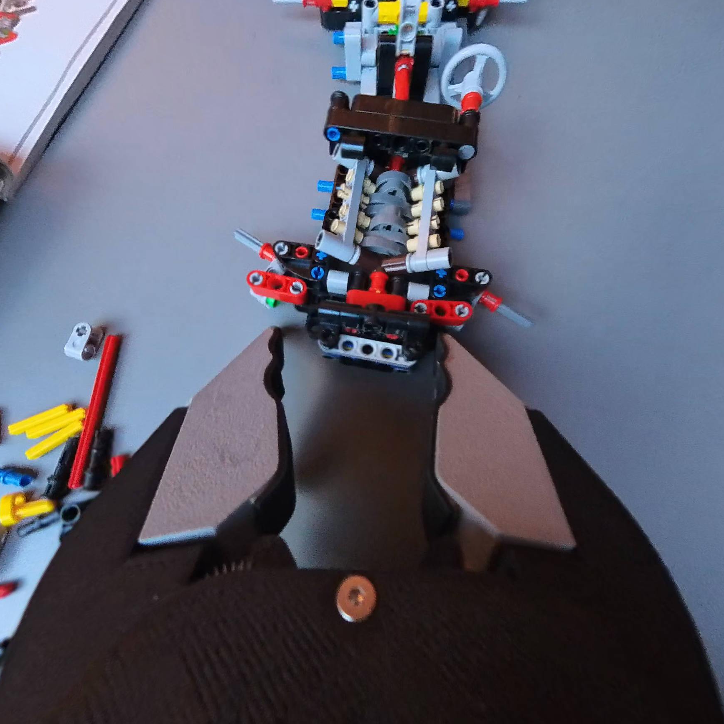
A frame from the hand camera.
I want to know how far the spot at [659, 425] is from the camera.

Around 14.9cm

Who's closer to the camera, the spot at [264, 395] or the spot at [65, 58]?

The spot at [264, 395]

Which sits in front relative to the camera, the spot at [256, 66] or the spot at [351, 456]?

The spot at [351, 456]

